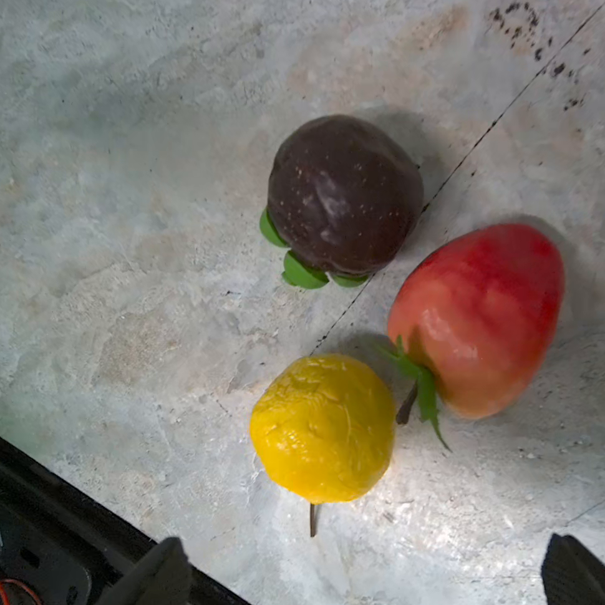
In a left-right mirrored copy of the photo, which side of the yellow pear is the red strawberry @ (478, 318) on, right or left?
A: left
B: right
A
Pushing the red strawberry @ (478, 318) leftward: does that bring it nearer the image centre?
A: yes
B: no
A
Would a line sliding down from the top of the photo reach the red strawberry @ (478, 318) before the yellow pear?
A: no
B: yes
B
